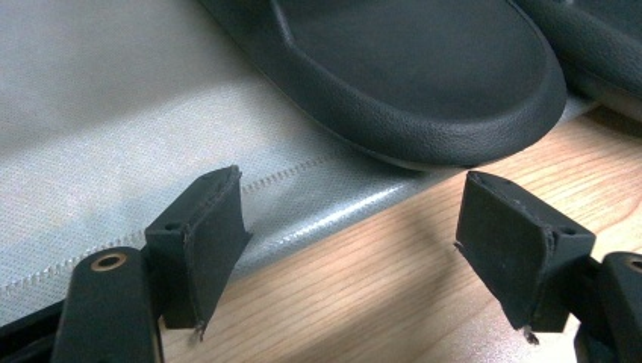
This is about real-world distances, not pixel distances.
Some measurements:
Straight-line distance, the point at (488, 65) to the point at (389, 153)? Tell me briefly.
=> I get 1.8 inches.
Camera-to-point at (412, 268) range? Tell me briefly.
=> It's about 4.2 inches away.
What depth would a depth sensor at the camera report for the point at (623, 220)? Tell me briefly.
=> 4.5 inches or so.
